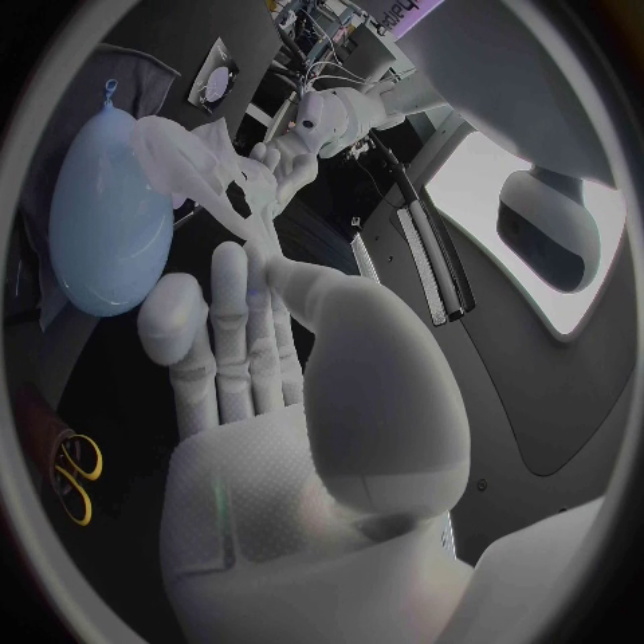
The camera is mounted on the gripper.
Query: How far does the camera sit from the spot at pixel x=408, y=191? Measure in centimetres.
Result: 48.8 cm.
